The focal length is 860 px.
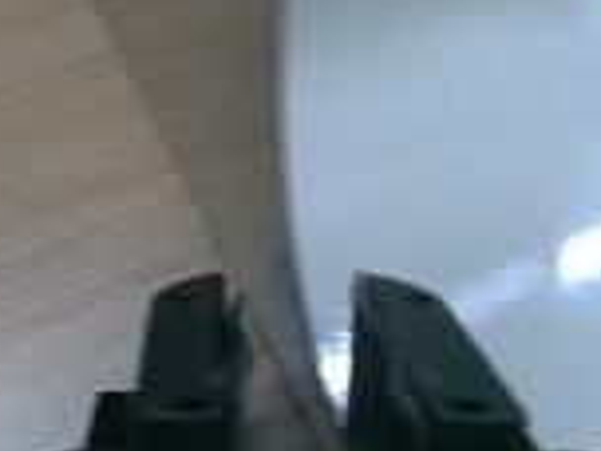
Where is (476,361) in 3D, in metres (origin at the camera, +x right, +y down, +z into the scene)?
(0.016, 0.013, 0.081)

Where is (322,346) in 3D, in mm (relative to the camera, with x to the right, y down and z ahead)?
(2, 14, 102)

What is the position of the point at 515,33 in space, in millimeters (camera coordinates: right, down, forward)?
(35, -31, 149)

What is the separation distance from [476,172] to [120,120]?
0.057m

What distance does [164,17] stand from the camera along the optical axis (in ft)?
0.341

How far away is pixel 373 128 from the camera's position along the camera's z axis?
5.14 inches

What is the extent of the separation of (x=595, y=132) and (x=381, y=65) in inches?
1.32

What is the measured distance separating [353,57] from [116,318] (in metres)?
0.058

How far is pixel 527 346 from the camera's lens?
4.13 inches

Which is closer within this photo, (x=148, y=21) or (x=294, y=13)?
(x=148, y=21)

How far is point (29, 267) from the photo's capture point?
12.4 cm

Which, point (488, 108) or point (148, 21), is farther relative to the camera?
point (488, 108)

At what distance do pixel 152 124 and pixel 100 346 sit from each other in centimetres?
4.1

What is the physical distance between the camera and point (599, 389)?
10.5cm

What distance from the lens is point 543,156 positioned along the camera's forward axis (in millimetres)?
128

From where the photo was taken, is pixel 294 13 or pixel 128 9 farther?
pixel 294 13

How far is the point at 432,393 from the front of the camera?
7.4cm

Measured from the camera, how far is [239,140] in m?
0.093

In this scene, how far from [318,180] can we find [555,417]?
4.5cm

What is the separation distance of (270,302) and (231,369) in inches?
0.63

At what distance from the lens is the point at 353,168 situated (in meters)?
0.125
